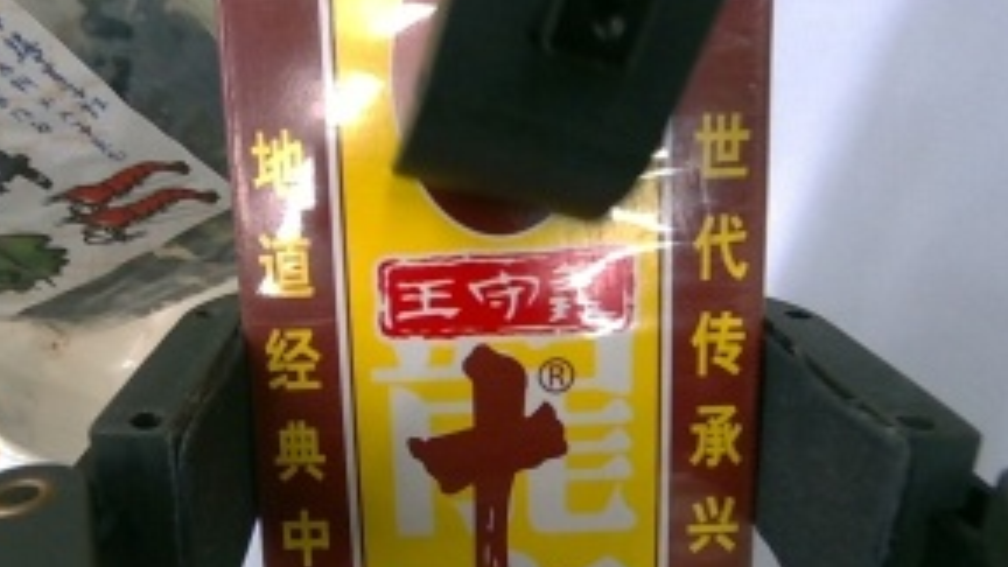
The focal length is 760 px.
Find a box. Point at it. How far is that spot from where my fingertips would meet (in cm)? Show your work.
Where the fingertips would meet: pixel (482, 351), depth ≈ 11.4 cm
Box: pixel (502, 348), depth ≈ 7.7 cm
Forward = object depth - fingertip depth = 7.7 - 11.4 = -3.7 cm
Right of the fingertips ≈ -0.1 cm
Down from the fingertips ≈ -0.3 cm
Straight-line distance = √(forward² + right² + down²) = √((-3.7)² + (-0.1)² + (-0.3)²) = 3.7 cm
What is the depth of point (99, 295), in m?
0.256
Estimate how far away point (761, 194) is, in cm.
7.4
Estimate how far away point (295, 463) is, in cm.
7.9
